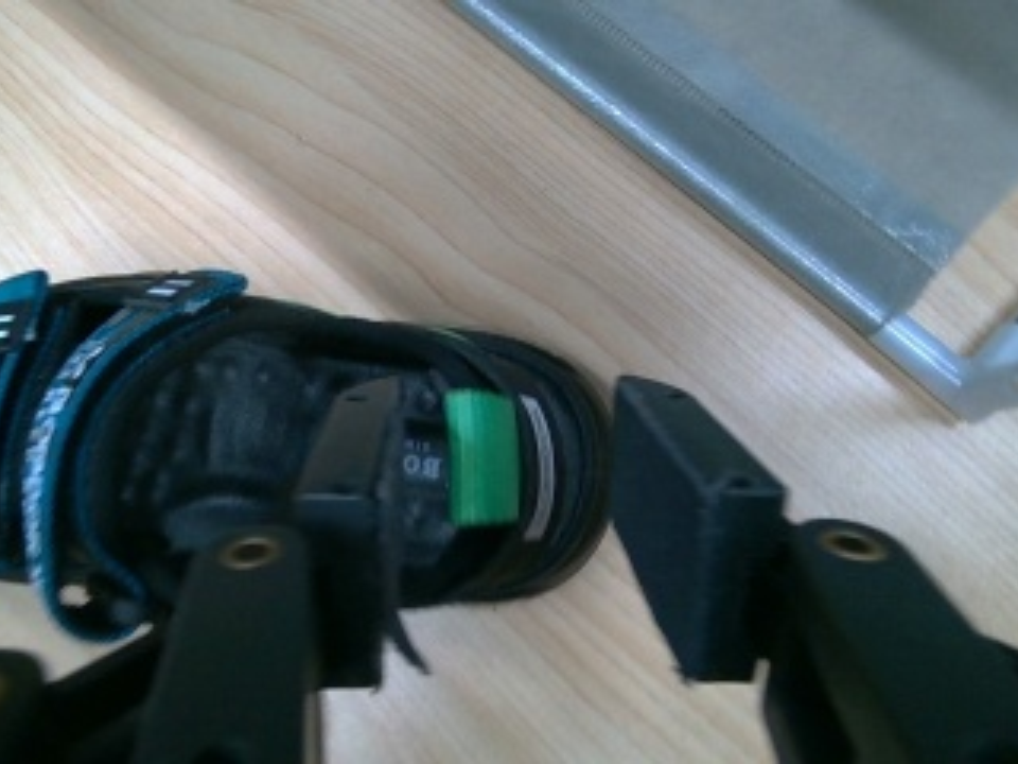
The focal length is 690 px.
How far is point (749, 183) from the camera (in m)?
0.20
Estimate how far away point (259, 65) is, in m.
0.22
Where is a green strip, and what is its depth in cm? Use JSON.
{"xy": [481, 418], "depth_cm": 10.2}
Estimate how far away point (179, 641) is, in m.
0.06
